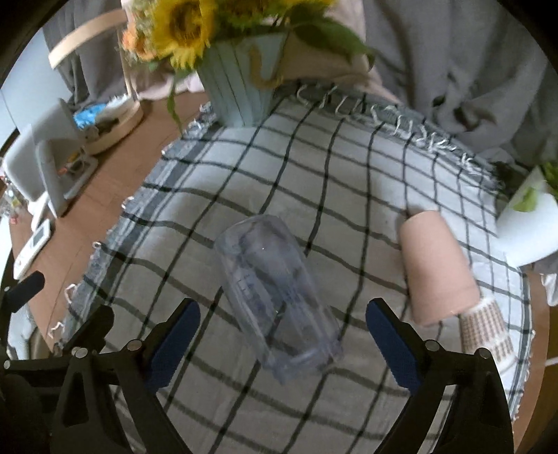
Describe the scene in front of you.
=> A wooden table is covered with a white cloth that has dark crossing lines and a frayed edge. A clear plastic cup or stack of cups lies on its side in the middle, with a tan cup lying to its right and a pot of sunflowers at the back. Grey fabric hangs behind the table, and black gripper parts with blue-grey tips show at the bottom.
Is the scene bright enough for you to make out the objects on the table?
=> Yes, the table is well lit and the objects on it are easy to see.
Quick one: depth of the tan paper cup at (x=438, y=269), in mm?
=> 156 millimetres.
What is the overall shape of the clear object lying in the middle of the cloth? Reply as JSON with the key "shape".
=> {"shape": "tapered cylinder"}
